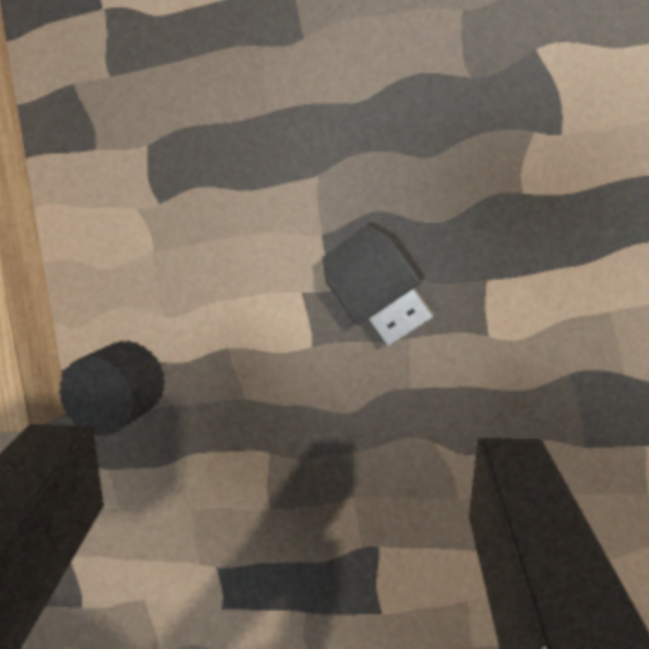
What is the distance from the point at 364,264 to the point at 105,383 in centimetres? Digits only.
8
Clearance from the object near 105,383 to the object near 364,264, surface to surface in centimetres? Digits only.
6
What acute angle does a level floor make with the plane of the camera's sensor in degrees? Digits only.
21
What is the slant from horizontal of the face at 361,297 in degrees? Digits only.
0
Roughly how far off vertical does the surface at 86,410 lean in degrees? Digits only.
90
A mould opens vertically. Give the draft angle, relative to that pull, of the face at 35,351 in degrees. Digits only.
0
